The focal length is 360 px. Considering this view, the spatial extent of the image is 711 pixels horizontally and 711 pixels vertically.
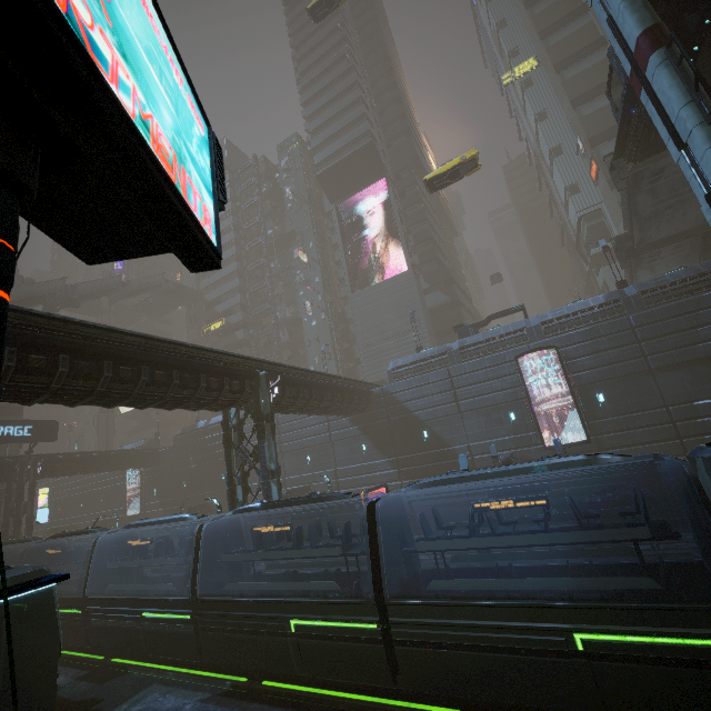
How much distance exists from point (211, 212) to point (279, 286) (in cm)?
5563

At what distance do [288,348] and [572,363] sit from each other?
40366 mm

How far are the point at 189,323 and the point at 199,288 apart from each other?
6931 millimetres

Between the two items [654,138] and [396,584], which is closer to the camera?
[396,584]

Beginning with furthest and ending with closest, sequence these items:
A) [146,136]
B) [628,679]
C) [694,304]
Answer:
[694,304] > [628,679] > [146,136]

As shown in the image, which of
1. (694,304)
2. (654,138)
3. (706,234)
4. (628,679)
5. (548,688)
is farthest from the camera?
(706,234)

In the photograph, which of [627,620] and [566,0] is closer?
[627,620]

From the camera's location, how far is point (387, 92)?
5459cm

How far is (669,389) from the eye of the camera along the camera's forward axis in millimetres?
21422

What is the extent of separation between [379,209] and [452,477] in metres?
64.5

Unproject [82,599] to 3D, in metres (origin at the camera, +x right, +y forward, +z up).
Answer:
(-13.58, 17.70, -12.14)

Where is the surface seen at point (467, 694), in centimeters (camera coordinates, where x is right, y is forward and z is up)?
(285, 907, -866)

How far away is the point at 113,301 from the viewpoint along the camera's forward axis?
173 feet

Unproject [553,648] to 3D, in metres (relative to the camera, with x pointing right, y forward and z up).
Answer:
(4.56, 8.17, -6.73)

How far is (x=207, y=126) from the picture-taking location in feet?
10.6

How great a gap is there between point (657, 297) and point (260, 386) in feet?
82.9

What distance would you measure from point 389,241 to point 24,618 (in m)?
66.9

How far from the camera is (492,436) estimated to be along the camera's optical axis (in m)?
25.9

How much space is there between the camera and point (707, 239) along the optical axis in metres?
26.2

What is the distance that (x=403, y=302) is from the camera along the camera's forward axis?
43.4 meters

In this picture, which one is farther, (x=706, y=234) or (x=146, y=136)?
(x=706, y=234)

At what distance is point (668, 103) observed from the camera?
12.8m

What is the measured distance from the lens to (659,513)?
68.0 feet
